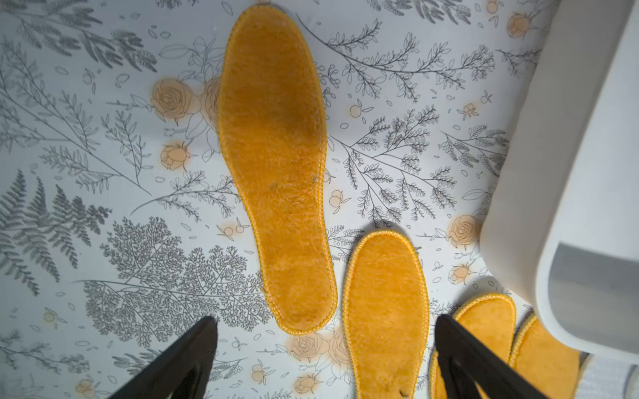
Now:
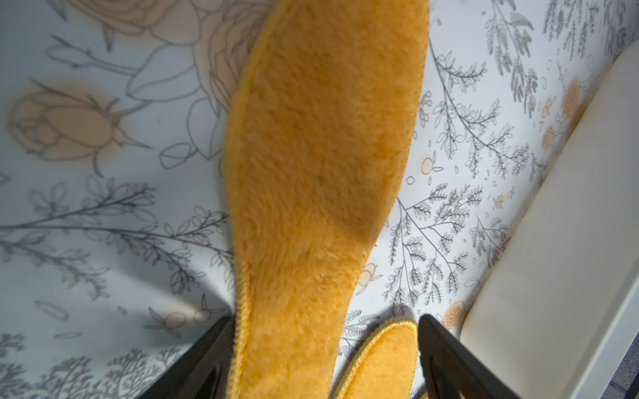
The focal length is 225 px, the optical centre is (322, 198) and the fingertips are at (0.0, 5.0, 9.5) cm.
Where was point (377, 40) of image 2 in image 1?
[271, 62]
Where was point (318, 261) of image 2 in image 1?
[283, 189]
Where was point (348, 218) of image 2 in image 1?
[293, 161]
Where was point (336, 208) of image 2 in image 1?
[284, 157]
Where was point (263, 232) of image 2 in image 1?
[245, 177]
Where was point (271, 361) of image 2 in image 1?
[277, 250]
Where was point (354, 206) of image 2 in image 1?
[294, 153]
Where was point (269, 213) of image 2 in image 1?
[245, 167]
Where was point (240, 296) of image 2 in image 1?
[248, 212]
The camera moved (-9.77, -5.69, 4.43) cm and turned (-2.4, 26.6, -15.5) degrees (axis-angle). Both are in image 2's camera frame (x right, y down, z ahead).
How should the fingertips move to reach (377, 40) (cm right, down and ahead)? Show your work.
Match in image 1: (271, 62)
Lens distortion: small
Corrected for the turn = (271, 62) rotated by (2.4, -26.6, 15.5) degrees = (191, -9)
Parallax in x = 191 - 377 = -186 px
Pixels from centre = 191 - 322 = -131 px
Depth = (focal length * move right - pixels from centre * move ahead) / parallax = (225 * (-9.77) - (-131) * 4.43) / (-186) = (-2198.25 - (-580.33)) / (-186) = -1617.92 / (-186) = 8.7 cm
Right of the camera ~ 2.1 cm
Down from the camera ~ -5.8 cm
From the fingertips = (right, down, depth) - fingertips = (2.1, -5.8, 8.7) - (0.0, 5.0, 9.5) = (2.1, -10.8, -0.8) cm
If I closed now, would that point be between the fingertips? no
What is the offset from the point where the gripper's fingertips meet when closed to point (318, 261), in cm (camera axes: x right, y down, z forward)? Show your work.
Match in image 1: (283, 189)
Lens distortion: small
Corrected for the turn = (283, 189) rotated by (2.4, -26.6, 15.5) degrees = (164, 148)
Parallax in x = 164 - 318 = -154 px
Pixels from centre = 164 - 322 = -158 px
Depth = (focal length * move right - pixels from centre * move ahead) / parallax = (225 * (-9.77) - (-158) * 4.43) / (-154) = (-2198.25 - (-699.94)) / (-154) = -1498.31 / (-154) = 9.7 cm
Right of the camera = (x - centre x) * depth / focal length = (318 - 322) * 9.7 / 225 = -0.2 cm
Down from the camera = (y - centre y) * depth / focal length = (261 - 198) * 9.7 / 225 = 2.7 cm
From the fingertips = (right, down, depth) - fingertips = (-0.2, 2.7, 9.7) - (0.0, 5.0, 9.5) = (-0.2, -2.3, 0.2) cm
If I closed now, would that point be between the fingertips? no
